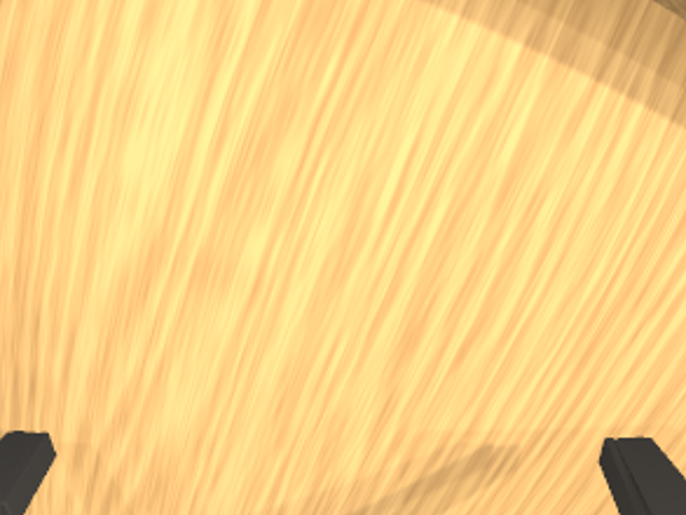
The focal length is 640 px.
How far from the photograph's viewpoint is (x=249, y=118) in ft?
0.30

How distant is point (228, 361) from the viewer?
10.7 centimetres

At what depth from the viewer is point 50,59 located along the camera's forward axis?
87mm

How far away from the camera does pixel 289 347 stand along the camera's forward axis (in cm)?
10.6

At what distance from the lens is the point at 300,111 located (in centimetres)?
9.0

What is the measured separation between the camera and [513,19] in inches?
3.32

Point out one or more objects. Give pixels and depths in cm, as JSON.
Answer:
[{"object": "tray", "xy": [366, 293], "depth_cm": 10.2}]

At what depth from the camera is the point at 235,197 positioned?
0.10 m

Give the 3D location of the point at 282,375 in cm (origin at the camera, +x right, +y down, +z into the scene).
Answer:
(-1.1, 2.0, 10.9)

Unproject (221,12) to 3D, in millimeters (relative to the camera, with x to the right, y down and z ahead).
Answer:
(-17, -34, 84)

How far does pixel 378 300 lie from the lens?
103mm
